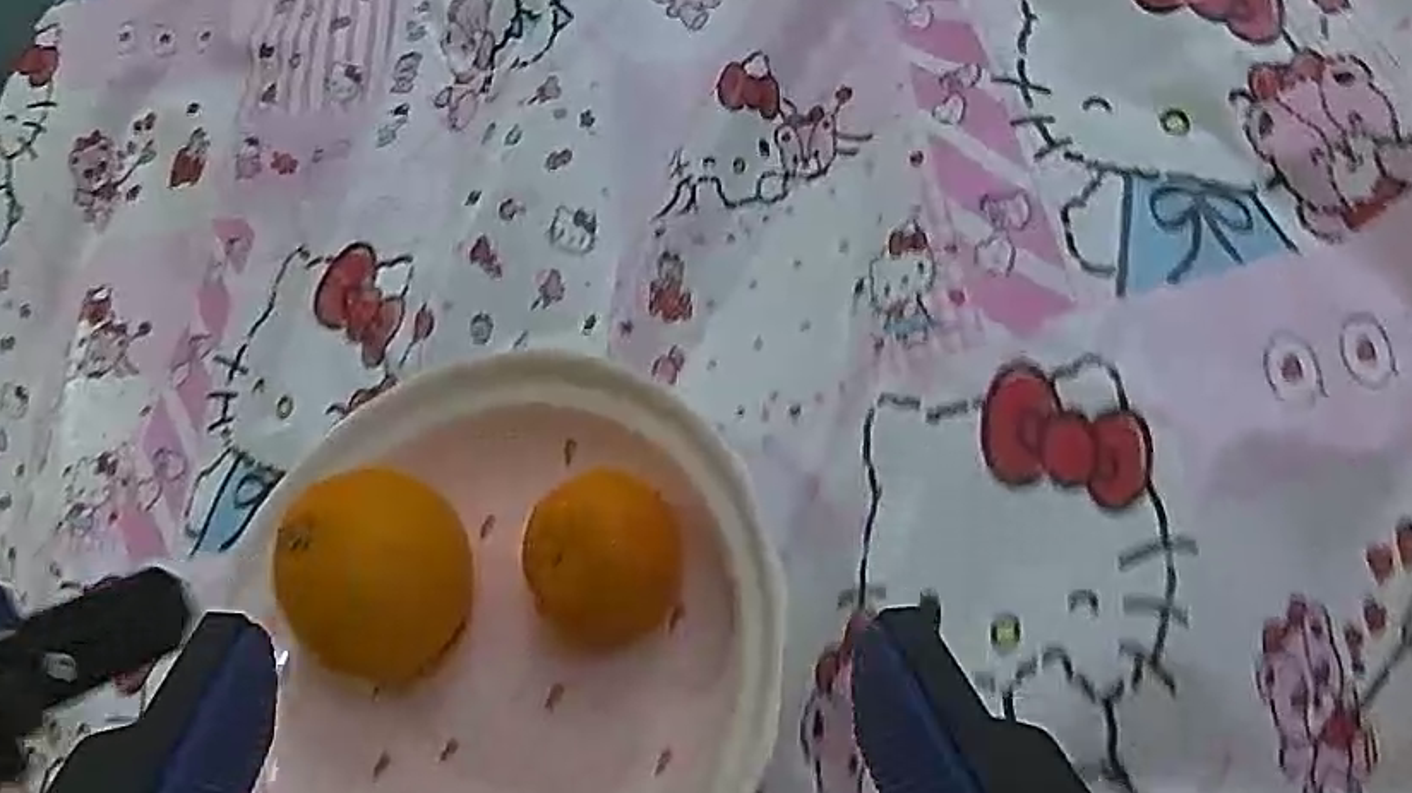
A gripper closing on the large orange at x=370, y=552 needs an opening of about 2.3 in.
